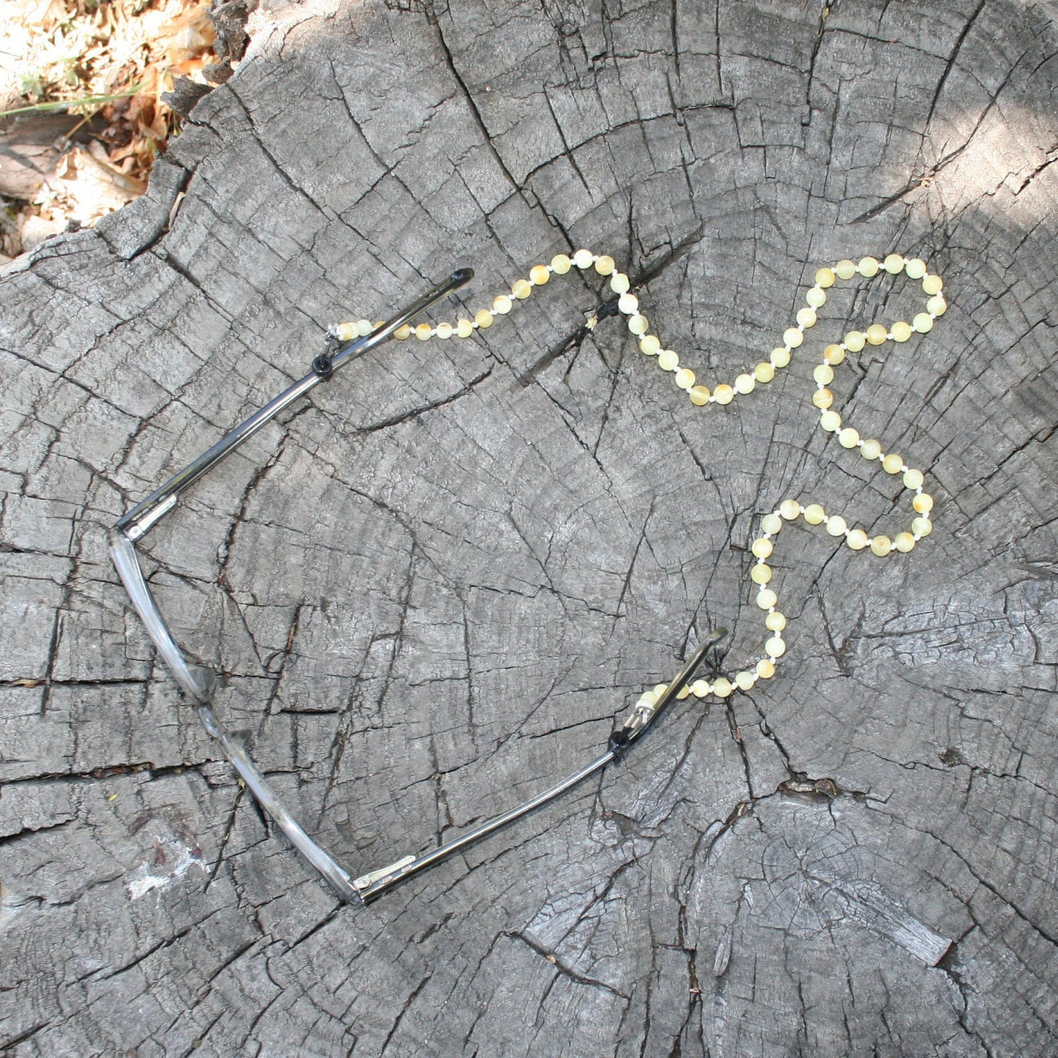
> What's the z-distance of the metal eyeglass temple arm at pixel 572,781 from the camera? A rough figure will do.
43 cm.
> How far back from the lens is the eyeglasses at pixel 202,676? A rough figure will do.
42 cm.
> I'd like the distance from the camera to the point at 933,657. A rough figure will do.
44 cm.
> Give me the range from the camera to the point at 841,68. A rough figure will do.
44 cm.
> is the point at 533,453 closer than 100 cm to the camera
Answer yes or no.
Yes.
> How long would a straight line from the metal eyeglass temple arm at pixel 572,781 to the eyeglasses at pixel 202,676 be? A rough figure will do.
12 cm.
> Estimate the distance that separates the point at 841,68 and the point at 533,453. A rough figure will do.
16 cm.
